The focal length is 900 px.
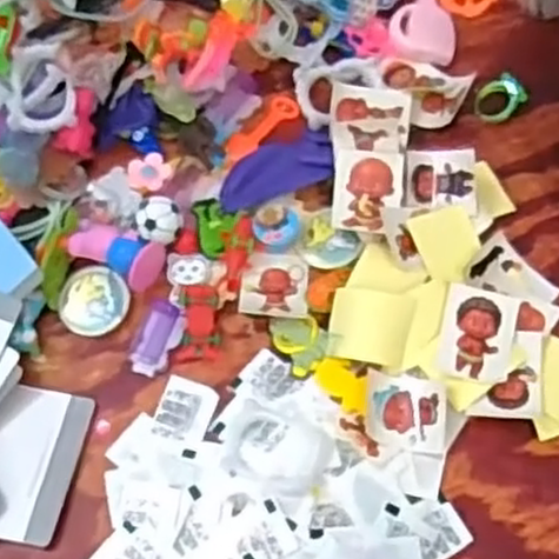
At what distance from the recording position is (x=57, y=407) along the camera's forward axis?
38.7 centimetres

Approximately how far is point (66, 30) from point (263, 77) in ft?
0.32

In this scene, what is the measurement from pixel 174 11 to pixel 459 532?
27.6cm

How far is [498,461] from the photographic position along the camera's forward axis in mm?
375

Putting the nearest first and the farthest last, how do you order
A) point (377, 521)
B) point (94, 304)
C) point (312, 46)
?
point (377, 521) < point (94, 304) < point (312, 46)

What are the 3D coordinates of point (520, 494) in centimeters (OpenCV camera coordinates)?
(9.7, 8.7, 36.7)

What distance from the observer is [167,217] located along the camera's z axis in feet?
1.32

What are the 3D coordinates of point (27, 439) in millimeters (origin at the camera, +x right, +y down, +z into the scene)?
(-106, 67, 381)

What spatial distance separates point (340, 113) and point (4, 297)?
0.18 m

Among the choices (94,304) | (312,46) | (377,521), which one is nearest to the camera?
(377,521)

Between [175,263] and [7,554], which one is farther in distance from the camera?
[175,263]

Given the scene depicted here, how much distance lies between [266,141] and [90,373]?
0.14 meters

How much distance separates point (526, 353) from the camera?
1.253ft

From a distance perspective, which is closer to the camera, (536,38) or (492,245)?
(492,245)

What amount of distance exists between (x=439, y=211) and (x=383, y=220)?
29 mm

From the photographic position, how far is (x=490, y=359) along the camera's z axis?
379mm

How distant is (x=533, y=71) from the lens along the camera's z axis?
1.471ft

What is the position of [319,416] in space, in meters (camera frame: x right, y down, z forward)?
(0.017, 0.058, 0.382)

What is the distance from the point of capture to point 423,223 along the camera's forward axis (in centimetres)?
40.9

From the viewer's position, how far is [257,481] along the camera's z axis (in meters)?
0.37

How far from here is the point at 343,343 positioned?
38.8 centimetres

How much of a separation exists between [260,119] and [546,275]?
15.7 cm

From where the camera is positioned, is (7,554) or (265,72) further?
(265,72)
